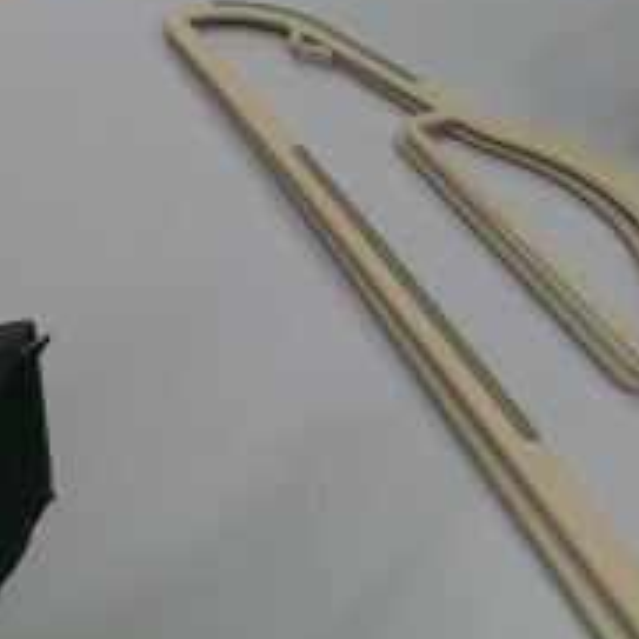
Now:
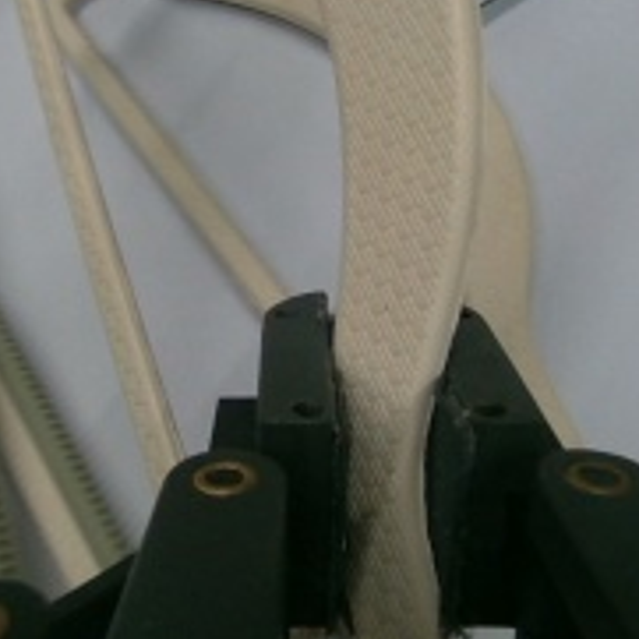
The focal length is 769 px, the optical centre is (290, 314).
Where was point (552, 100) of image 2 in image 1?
out of view
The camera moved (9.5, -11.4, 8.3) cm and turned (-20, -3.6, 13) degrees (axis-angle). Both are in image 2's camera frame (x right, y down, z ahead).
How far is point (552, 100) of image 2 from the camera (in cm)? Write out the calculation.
Match in image 1: out of view, so can't triangulate
Depth ≈ 16.6 cm
